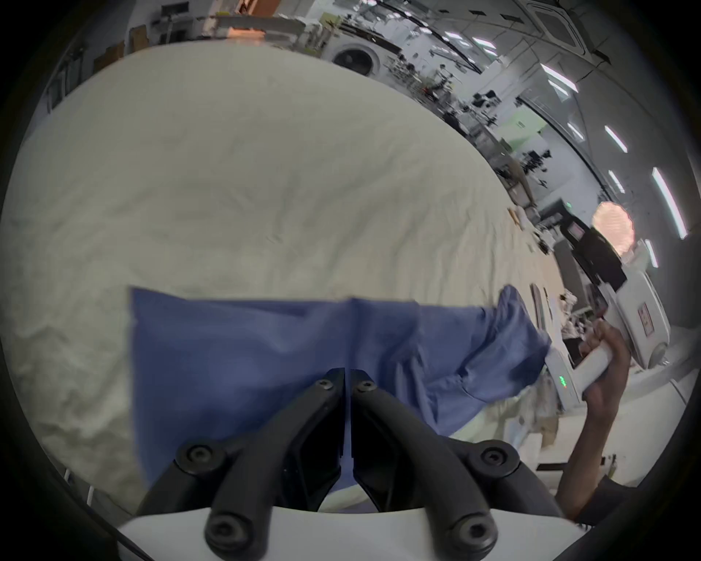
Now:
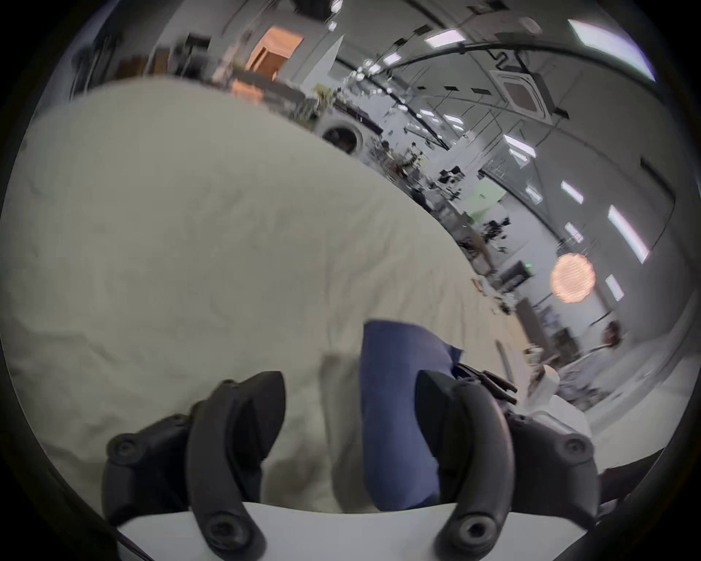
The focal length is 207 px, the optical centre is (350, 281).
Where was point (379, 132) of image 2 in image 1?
[396, 51]
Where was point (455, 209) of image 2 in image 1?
[491, 135]
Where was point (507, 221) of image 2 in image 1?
[548, 154]
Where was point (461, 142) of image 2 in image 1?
[494, 67]
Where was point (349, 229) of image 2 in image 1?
[333, 137]
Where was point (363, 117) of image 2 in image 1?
[376, 37]
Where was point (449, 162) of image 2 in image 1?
[483, 86]
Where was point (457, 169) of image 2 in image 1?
[492, 93]
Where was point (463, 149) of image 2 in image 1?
[498, 73]
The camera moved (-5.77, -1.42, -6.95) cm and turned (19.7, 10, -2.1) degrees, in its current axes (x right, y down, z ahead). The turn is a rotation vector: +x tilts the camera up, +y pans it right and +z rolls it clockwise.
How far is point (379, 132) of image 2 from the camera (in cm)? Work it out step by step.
Same point in image 1: (396, 51)
Lens distortion: too large to triangulate
Depth: about 168.2 cm
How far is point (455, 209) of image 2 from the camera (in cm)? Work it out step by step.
Same point in image 1: (491, 135)
Lens distortion: too large to triangulate
Depth: about 464.9 cm
